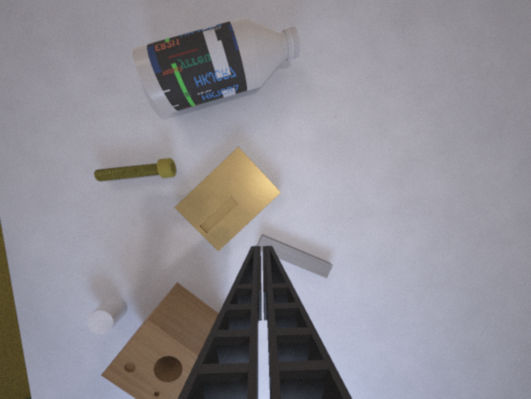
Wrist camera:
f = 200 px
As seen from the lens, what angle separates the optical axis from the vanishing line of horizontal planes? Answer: 84 deg
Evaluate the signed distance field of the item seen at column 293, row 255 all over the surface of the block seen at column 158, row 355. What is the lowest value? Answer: 11cm
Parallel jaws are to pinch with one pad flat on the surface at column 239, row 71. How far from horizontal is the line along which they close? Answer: 42 deg
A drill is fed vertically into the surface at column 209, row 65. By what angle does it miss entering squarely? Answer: 27 deg
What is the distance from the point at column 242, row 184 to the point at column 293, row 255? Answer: 12cm
